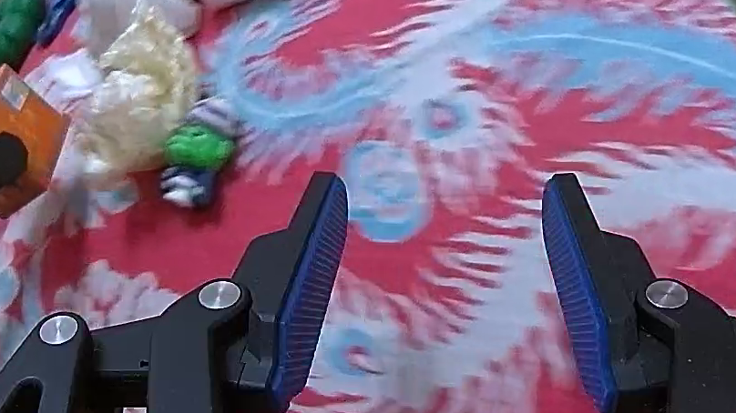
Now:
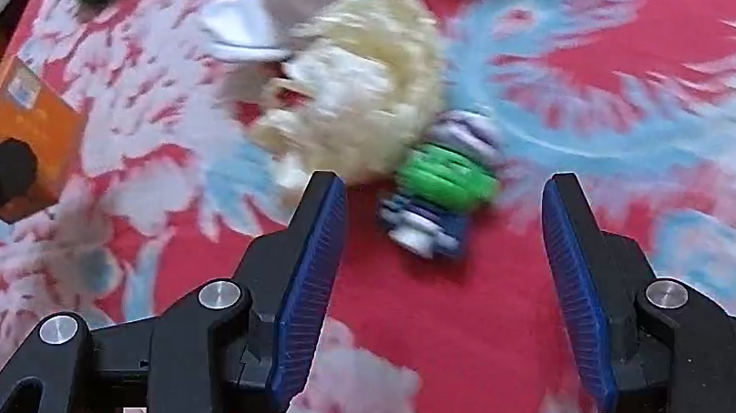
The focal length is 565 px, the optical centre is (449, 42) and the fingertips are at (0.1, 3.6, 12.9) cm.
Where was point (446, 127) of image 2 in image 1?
[192, 111]
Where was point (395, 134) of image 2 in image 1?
[164, 125]
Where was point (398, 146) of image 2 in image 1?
[167, 133]
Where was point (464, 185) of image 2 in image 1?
[204, 148]
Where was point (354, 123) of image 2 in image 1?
[120, 117]
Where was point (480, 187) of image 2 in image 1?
[218, 149]
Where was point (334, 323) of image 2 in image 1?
[145, 273]
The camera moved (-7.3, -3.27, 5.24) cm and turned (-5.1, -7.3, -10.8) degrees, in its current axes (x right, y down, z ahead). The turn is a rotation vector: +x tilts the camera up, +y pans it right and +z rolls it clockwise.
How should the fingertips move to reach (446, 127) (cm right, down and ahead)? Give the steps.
Match in image 1: (192, 111)
Lens distortion: too large to triangulate
Estimated depth ~ 16.0 cm
Right of the camera = (x - centre x) * depth / focal length = (446 - 449) * 16.0 / 565 = -0.1 cm
Down from the camera = (y - centre y) * depth / focal length = (127 - 42) * 16.0 / 565 = 2.4 cm
Offset = (right, down, depth) - fingertips = (-0.1, 2.4, 16.0) - (0.1, 3.6, 12.9) = (-0.2, -1.2, 3.1) cm
Between the fingers? no
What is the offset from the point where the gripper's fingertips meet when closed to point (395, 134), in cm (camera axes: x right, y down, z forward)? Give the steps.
Match in image 1: (164, 125)
Lens distortion: too large to triangulate
Estimated depth ~ 15.0 cm
Right of the camera = (x - centre x) * depth / focal length = (395 - 449) * 15.0 / 565 = -1.4 cm
Down from the camera = (y - centre y) * depth / focal length = (134 - 42) * 15.0 / 565 = 2.4 cm
Offset = (right, down, depth) - fingertips = (-1.4, 2.4, 15.0) - (0.1, 3.6, 12.9) = (-1.5, -1.2, 2.1) cm
Between the fingers? no
